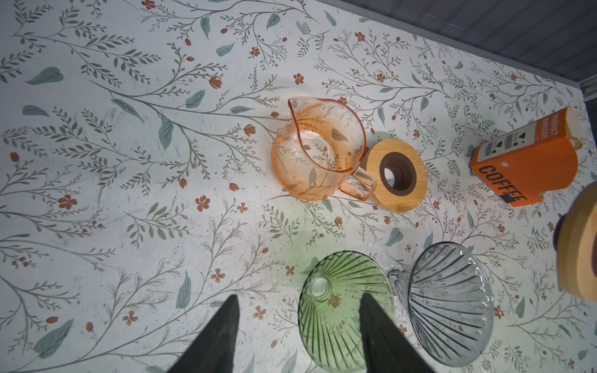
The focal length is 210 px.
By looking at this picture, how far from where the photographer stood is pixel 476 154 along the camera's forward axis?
36.7 cm

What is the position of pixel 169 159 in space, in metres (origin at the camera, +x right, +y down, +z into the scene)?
(-0.152, -0.029, 0.246)

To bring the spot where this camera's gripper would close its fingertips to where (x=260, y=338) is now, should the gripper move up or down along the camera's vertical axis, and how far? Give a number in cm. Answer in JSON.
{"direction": "down", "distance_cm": 11.0}

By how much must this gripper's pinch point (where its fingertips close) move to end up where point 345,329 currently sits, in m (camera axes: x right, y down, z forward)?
(0.049, 0.088, 0.124)

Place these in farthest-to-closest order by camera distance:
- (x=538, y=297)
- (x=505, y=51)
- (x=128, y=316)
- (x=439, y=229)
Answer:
(x=505, y=51) → (x=538, y=297) → (x=439, y=229) → (x=128, y=316)

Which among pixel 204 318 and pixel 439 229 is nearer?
pixel 204 318

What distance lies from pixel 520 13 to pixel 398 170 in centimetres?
40.5

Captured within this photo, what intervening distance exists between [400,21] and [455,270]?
0.43 metres

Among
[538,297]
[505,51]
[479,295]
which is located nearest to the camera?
[479,295]

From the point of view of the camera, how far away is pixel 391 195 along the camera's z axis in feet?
0.94

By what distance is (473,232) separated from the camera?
344 mm

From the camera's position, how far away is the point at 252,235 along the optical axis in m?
0.26

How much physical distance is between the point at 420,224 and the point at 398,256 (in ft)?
0.20

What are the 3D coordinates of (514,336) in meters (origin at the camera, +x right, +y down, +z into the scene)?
(0.337, 0.218, 0.327)

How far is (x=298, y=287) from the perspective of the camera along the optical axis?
0.26 metres

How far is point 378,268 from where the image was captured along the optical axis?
0.664 feet

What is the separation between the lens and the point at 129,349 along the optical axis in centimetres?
20.5

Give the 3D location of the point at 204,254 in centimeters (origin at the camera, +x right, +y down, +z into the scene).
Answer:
(-10.7, 7.2, 23.8)

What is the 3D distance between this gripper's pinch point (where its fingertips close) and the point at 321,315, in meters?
0.17

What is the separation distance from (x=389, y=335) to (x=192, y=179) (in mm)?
244

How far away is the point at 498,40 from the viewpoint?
0.45 metres

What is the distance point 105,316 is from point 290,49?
378 millimetres

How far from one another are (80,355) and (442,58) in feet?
2.12

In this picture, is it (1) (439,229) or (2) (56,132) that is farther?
(1) (439,229)

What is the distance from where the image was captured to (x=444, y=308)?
25.1 cm

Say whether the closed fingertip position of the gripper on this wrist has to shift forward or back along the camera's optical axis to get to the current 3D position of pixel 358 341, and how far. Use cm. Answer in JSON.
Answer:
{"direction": "forward", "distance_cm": 10.8}

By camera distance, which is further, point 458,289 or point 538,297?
point 538,297
